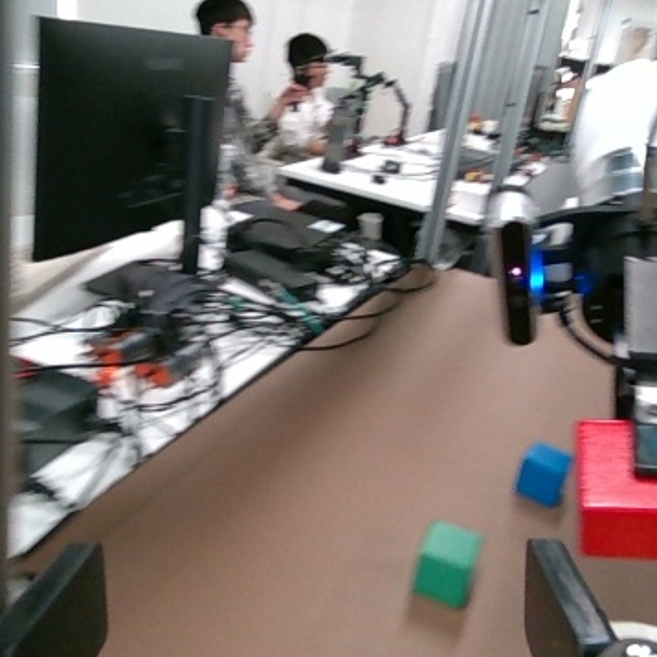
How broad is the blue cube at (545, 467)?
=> It measures about 5.0 cm.
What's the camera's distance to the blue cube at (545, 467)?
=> Maybe 79.7 cm.
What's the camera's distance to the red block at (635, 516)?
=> Roughly 34.5 cm from the viewpoint.
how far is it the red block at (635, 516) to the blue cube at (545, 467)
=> About 46.6 cm, straight-line.
